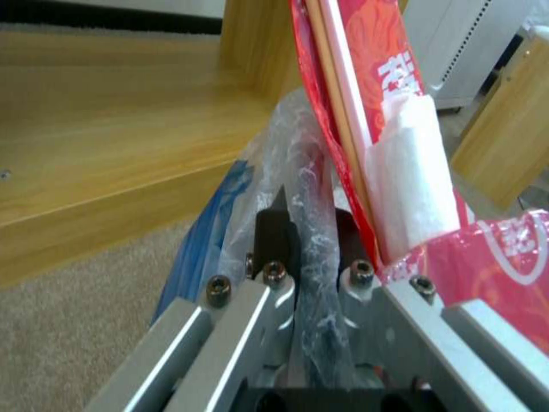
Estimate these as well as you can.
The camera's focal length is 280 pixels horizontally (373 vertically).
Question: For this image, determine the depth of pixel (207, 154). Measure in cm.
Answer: 50.7 centimeters

